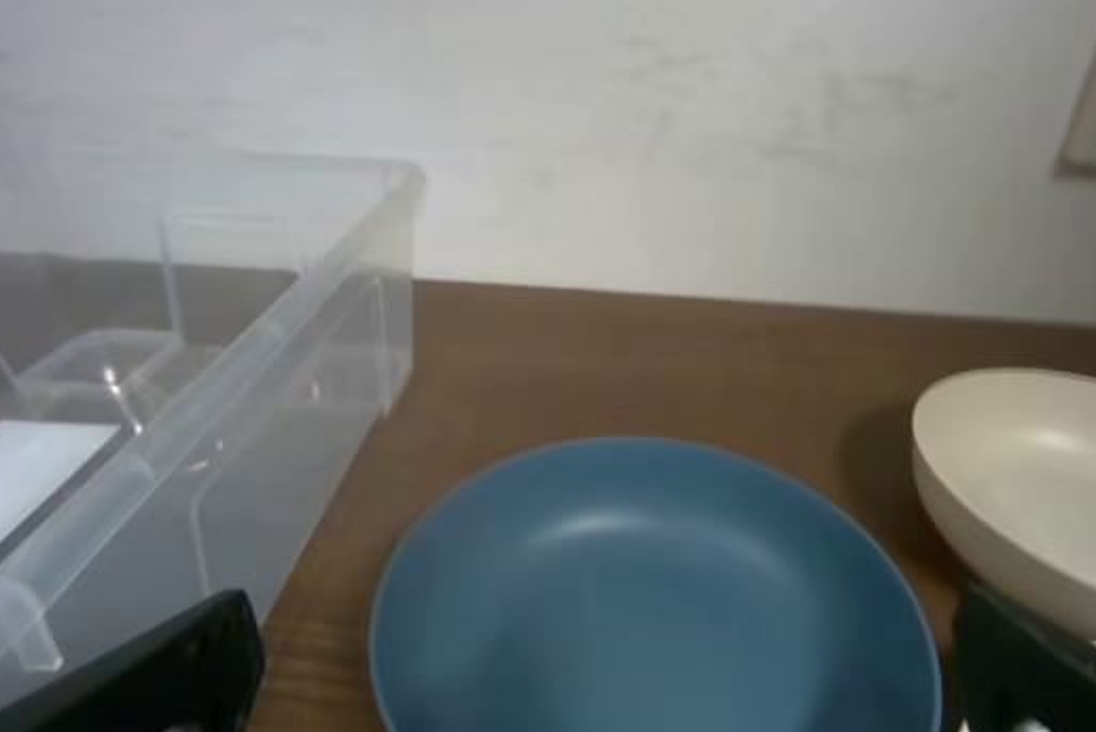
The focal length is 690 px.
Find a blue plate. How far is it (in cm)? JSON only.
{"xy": [647, 601], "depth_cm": 31.4}
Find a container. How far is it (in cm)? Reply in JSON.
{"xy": [236, 378], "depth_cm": 21.8}
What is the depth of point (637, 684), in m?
0.278
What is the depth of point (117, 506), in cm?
16.5
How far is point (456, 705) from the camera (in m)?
0.257
